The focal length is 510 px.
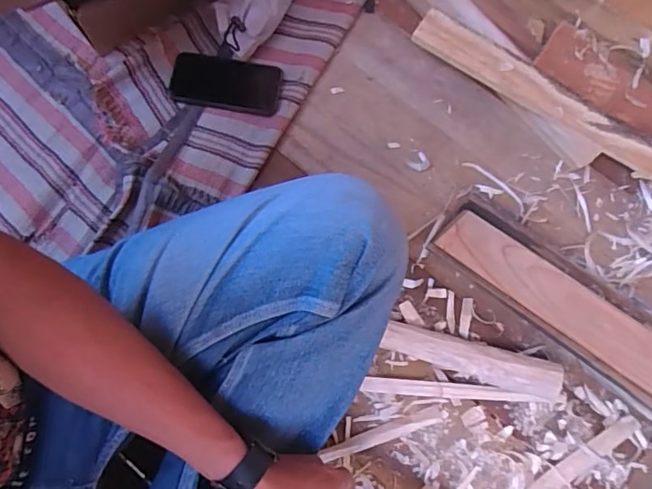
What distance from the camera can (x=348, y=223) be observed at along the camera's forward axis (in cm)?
40.8

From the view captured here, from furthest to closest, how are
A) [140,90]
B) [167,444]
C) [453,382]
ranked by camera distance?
[140,90]
[453,382]
[167,444]

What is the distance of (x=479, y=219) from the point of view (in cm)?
62.9

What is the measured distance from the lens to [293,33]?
28.65 inches

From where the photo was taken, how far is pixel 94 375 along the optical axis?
0.36 meters

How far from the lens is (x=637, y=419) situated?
625 mm

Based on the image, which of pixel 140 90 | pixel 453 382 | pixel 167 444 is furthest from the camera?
pixel 140 90

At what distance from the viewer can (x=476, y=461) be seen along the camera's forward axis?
23.72 inches

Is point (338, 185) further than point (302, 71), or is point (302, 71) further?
point (302, 71)

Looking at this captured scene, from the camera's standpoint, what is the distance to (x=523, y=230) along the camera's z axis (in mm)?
632

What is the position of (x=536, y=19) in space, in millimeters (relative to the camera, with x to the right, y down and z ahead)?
(302, -324, 749)

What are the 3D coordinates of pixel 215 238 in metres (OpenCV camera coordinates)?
(-0.093, -0.005, 0.429)

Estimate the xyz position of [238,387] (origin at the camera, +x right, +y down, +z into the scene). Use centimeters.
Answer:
(-7.5, 12.2, 43.2)

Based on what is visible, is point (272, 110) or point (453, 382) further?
point (272, 110)

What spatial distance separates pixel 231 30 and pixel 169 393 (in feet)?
1.58

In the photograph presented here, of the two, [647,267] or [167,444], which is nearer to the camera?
[167,444]

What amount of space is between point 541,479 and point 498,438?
0.06 metres

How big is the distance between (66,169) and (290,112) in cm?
30.6

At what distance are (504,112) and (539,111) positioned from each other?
5.5 cm

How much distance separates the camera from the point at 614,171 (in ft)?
2.29

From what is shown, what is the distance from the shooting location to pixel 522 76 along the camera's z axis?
66.8cm

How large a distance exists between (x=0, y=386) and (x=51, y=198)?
14.55 inches

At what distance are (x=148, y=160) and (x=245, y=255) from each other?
11.92 inches
